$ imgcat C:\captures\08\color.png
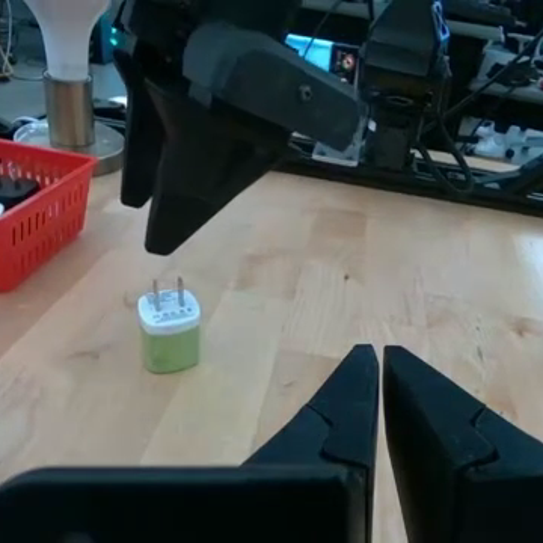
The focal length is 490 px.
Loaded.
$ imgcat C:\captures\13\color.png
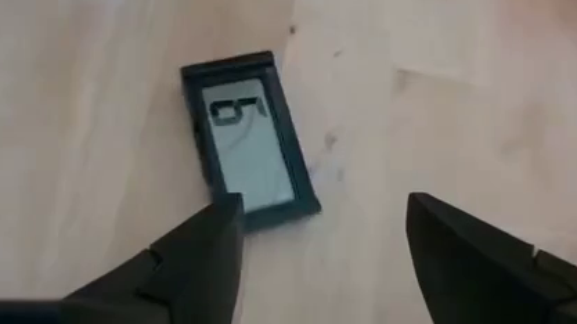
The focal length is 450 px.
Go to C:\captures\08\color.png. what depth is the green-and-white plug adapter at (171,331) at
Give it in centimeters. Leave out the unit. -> 24.8
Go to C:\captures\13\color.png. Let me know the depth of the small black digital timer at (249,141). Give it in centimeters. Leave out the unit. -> 15.9
